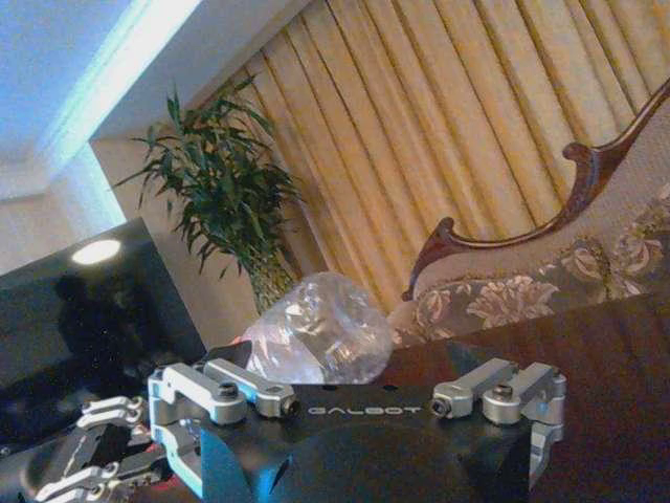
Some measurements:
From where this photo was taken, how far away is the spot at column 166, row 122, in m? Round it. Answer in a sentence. The camera is 2.9 m from the spot at column 166, row 122.
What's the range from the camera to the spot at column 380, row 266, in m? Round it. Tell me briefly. Close to 2.7 m.
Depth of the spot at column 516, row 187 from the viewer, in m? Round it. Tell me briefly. Somewhere near 2.1 m.
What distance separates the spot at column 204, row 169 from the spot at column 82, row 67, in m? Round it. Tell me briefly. Looks like 1.0 m.
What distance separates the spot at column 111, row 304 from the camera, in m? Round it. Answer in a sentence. I'd say 2.4 m.
